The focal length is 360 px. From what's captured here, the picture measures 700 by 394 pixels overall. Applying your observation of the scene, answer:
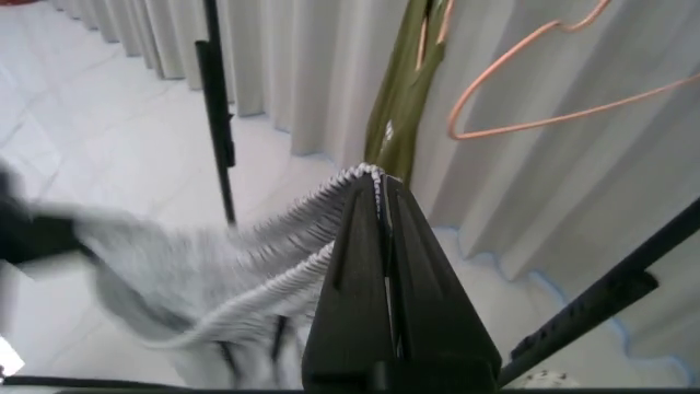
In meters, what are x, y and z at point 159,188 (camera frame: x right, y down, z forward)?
(-0.710, -0.024, 1.327)

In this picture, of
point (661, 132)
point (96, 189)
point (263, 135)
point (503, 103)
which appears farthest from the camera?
point (263, 135)

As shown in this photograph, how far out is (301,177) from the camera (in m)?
1.445

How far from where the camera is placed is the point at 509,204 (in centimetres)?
107.2

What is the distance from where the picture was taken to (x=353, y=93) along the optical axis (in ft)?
4.060

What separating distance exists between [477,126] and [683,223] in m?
0.722

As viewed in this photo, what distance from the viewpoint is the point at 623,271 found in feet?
1.289

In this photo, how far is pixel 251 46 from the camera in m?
1.416

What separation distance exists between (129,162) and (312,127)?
0.743m

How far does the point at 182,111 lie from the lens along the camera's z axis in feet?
5.460

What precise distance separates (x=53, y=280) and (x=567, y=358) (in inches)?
61.38

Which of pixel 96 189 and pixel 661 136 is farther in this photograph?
pixel 96 189

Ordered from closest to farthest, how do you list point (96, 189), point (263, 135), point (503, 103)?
point (503, 103) < point (96, 189) < point (263, 135)

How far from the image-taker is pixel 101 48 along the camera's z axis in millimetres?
1968

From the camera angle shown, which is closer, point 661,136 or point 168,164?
point 661,136

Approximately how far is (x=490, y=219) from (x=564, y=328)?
679 mm

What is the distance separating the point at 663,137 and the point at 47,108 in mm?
2217

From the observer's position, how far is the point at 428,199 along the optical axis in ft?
4.229

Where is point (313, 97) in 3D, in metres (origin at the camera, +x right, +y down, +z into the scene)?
(-0.128, -0.371, 1.346)

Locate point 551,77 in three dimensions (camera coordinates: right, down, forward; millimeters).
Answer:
(505, -291, 861)

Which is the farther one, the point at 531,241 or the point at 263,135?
the point at 263,135

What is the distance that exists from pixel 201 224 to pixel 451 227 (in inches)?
35.90

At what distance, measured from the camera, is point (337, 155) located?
1479 mm
